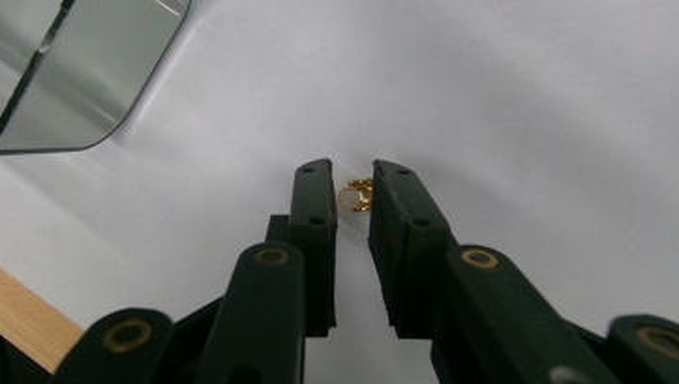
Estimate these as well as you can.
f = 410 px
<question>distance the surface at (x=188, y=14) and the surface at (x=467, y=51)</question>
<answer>84 mm</answer>
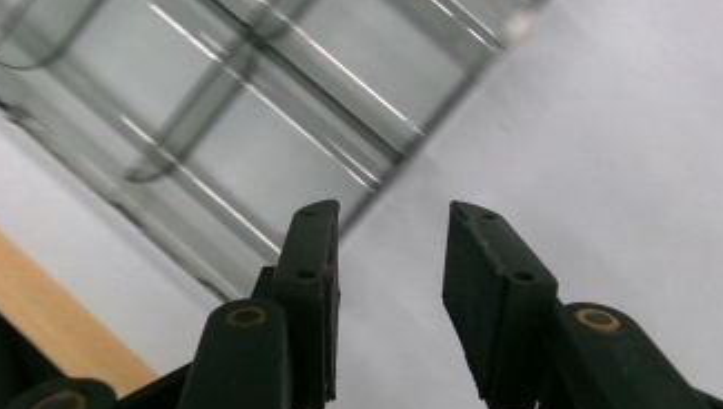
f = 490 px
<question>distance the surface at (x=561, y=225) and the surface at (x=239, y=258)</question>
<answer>114 mm</answer>
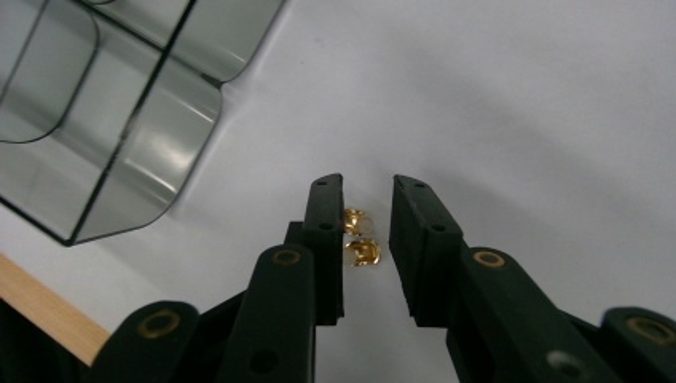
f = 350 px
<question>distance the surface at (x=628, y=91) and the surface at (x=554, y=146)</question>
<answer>30 mm</answer>
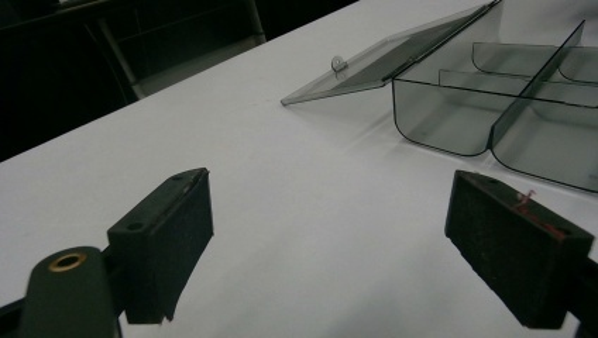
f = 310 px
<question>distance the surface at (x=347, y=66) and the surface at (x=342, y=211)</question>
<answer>201 mm</answer>
